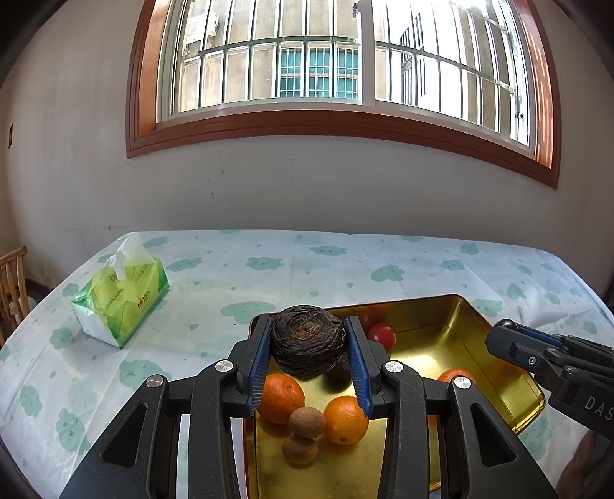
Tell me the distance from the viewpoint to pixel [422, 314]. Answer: approximately 244 millimeters
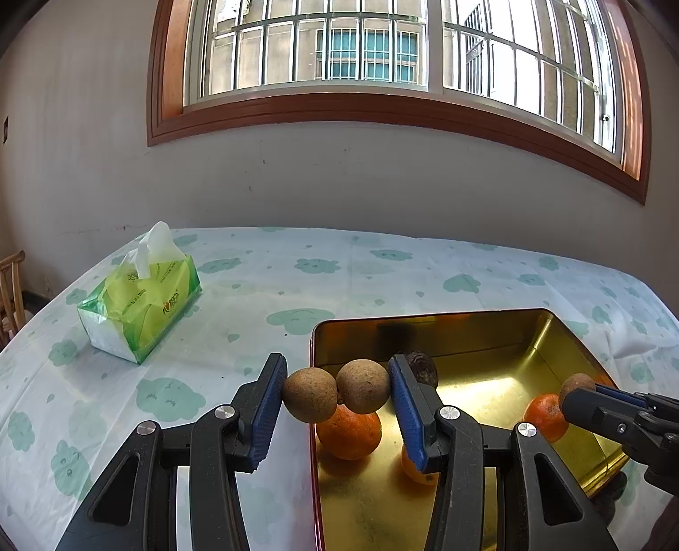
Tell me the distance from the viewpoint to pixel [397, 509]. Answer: approximately 114 millimeters
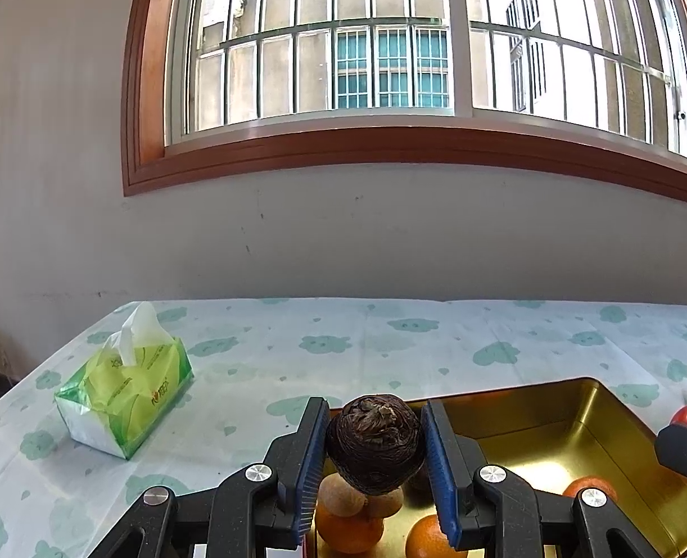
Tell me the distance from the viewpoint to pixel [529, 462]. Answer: approximately 210 millimeters
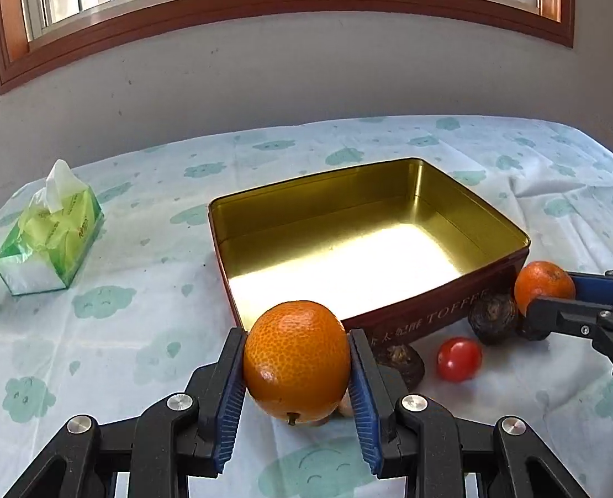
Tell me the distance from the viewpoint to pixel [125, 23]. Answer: approximately 513 millimeters
